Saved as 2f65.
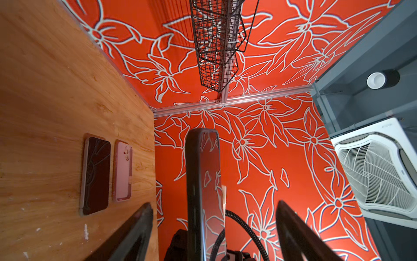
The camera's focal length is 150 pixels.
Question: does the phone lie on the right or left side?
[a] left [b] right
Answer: a

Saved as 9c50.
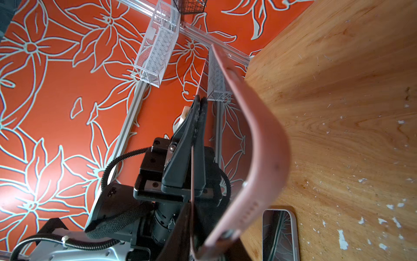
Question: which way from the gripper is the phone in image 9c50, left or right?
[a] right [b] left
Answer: a

